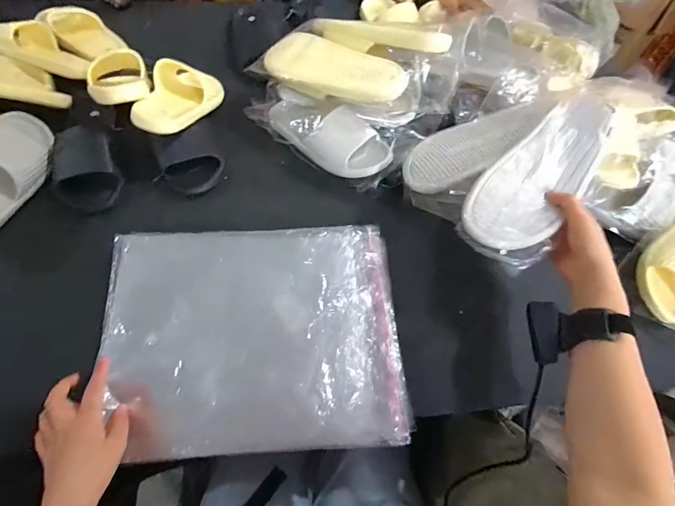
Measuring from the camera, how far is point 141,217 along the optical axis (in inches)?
23.73

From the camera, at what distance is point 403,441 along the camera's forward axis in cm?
44.4

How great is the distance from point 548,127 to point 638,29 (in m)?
1.589

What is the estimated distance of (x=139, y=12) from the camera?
88.2cm

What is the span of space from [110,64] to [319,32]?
0.369 m

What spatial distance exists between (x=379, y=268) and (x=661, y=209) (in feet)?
1.538

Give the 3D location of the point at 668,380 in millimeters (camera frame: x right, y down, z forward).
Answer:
(524, 202, 579)

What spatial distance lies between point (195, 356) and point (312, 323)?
15.6 centimetres

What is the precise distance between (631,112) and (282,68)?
0.584m

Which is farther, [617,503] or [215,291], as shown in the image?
[215,291]

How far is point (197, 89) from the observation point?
0.674 m

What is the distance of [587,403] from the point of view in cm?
36.8

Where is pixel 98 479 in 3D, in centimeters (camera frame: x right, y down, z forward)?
(-24.8, 23.6, 38.1)

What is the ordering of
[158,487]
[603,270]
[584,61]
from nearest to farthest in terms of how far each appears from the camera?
1. [603,270]
2. [584,61]
3. [158,487]

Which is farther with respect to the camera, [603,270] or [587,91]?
[587,91]

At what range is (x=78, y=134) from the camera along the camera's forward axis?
59.3 centimetres

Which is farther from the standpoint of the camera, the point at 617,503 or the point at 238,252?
the point at 238,252

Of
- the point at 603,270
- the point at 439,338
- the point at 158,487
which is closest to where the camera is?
the point at 603,270

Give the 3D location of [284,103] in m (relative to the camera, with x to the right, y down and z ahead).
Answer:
(-0.102, -0.289, 0.707)

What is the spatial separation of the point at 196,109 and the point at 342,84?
0.259 m

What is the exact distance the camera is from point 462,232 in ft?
1.560

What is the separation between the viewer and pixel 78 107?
2.232 ft

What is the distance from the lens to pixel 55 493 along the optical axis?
0.362 meters
